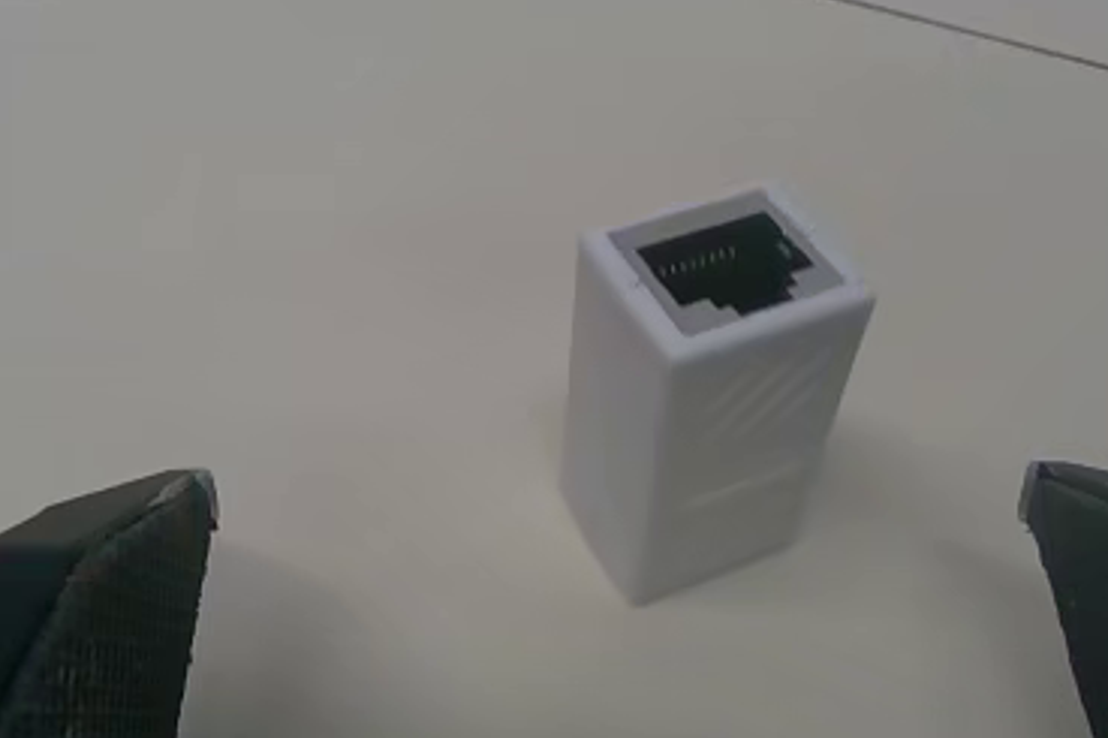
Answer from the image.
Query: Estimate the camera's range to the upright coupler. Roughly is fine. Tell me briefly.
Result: It's roughly 0.10 m from the lens.
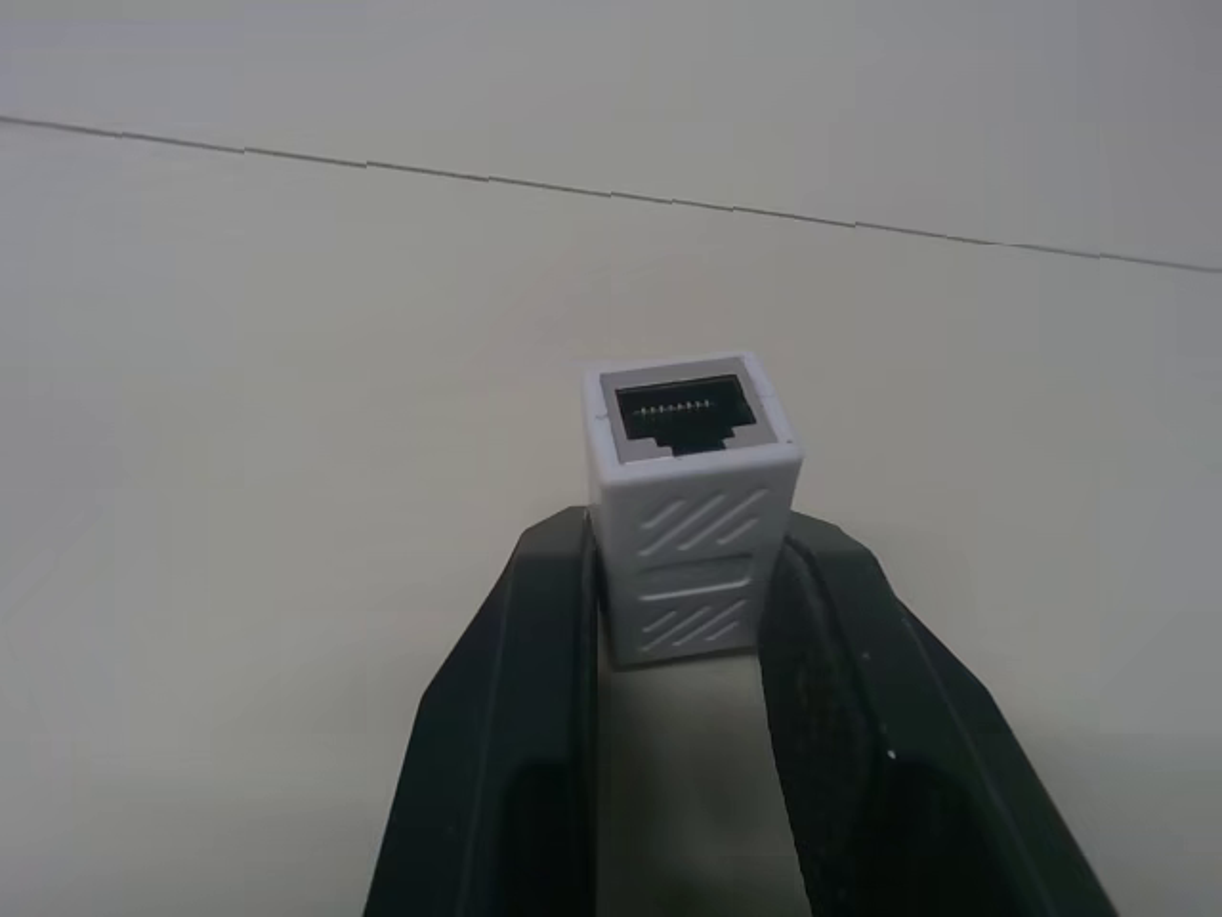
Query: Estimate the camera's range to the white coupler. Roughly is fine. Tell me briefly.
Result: It's roughly 0.08 m from the lens.
